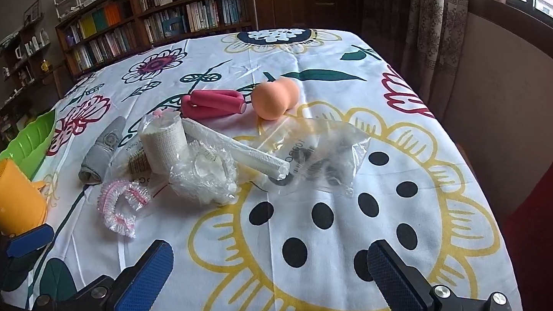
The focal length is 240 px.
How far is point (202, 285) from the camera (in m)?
0.13
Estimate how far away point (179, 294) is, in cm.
13.0
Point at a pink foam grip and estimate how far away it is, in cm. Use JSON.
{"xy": [212, 102], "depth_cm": 23.2}
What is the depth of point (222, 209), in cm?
17.2
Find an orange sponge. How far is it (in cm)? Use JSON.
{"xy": [275, 96], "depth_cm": 21.6}
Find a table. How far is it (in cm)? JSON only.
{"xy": [462, 248], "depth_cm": 12.6}
